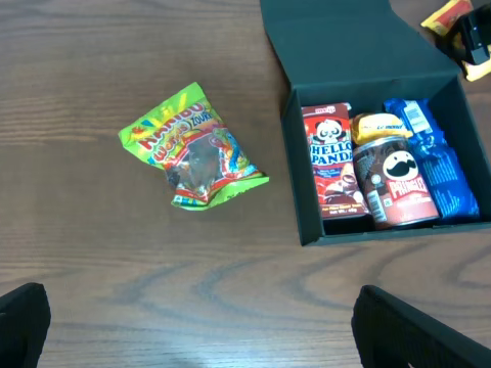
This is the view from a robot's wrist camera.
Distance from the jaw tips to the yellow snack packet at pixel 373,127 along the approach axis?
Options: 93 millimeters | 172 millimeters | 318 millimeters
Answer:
318 millimeters
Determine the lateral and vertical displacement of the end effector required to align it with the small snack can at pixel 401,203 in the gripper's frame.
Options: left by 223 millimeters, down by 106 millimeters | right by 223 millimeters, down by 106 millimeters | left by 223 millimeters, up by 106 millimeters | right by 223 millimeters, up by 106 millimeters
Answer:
right by 223 millimeters, down by 106 millimeters
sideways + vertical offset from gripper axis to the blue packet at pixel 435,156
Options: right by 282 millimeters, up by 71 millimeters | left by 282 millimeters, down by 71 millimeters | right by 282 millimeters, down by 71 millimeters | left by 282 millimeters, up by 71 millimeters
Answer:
right by 282 millimeters, down by 71 millimeters
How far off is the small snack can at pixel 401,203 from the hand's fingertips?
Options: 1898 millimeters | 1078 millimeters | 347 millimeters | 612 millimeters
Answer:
347 millimeters
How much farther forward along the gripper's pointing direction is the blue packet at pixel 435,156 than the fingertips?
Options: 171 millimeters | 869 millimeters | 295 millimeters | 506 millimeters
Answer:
295 millimeters
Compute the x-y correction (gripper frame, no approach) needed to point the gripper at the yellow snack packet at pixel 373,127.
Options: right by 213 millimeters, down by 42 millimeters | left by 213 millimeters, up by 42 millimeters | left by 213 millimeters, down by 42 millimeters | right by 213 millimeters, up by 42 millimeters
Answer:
right by 213 millimeters, down by 42 millimeters
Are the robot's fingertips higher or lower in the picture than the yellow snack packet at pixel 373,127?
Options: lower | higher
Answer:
lower
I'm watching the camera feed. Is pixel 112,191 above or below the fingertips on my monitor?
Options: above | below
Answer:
above
